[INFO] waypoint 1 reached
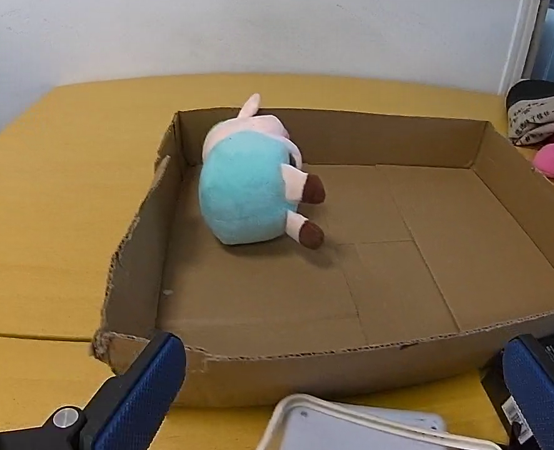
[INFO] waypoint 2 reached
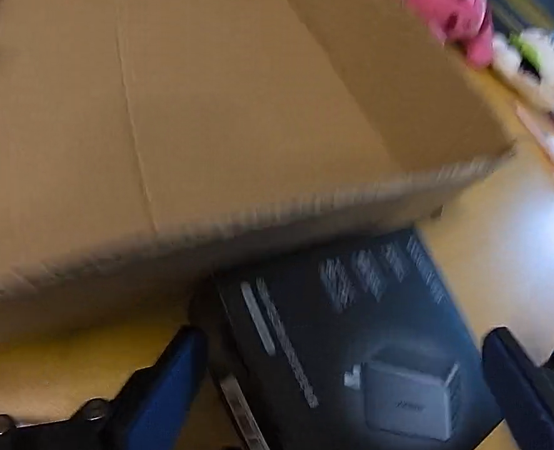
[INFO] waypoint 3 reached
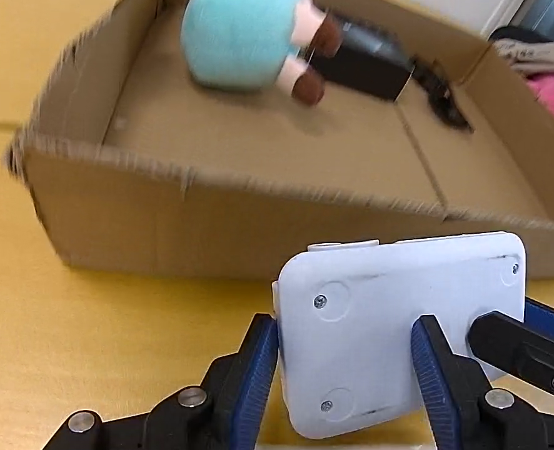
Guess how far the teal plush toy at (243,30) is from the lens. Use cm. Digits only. 23.7
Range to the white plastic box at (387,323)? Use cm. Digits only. 11.7
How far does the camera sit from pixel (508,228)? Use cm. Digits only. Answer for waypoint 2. 28.6
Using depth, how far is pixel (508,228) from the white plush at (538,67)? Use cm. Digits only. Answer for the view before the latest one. 35.6
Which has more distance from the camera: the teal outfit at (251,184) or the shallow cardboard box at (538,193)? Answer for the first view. shallow cardboard box
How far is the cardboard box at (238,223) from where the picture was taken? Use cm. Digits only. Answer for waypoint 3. 14.6
